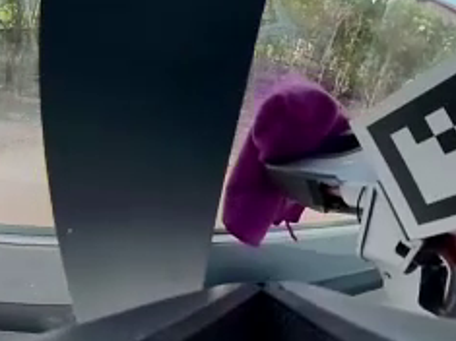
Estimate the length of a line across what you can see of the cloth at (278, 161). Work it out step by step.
Physical size ~ 14.7 cm
Opposite edges: (236, 236), (320, 88)
Apparent size = sqrt((320 - 236)**2 + (236 - 88)**2) = 170 px
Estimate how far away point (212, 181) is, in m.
0.12
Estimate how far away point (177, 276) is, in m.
0.14
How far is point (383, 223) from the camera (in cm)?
15.1
